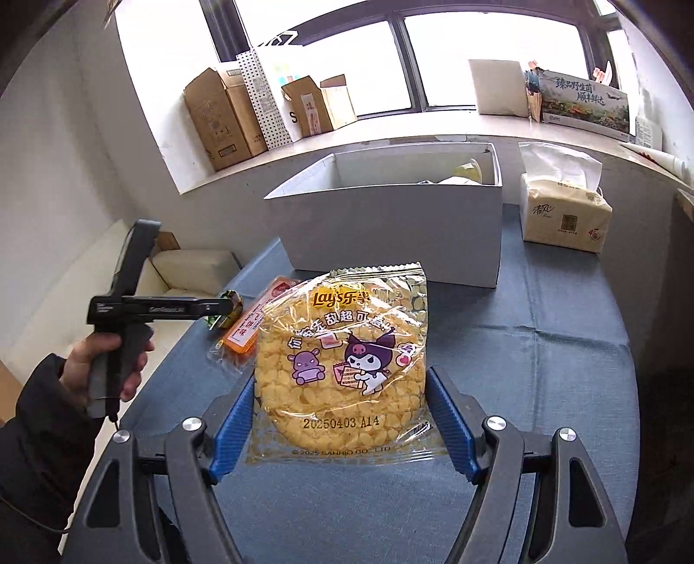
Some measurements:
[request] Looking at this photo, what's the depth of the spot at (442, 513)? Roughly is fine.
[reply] 13 cm
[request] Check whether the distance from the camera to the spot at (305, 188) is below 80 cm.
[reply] yep
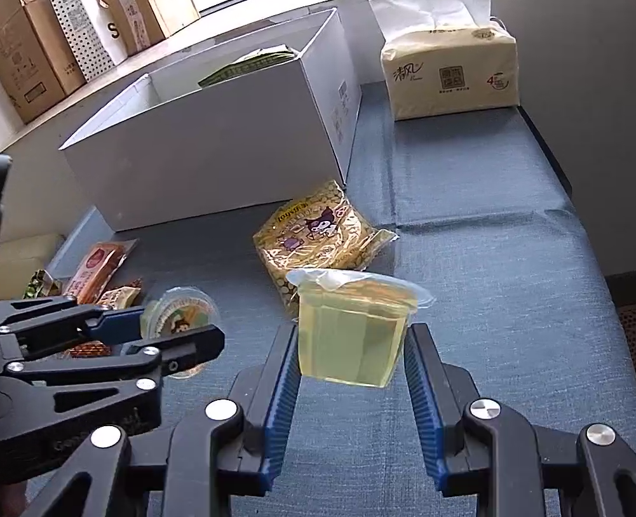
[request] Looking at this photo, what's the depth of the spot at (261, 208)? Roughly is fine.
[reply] 35 cm
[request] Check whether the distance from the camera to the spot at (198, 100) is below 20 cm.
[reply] nope
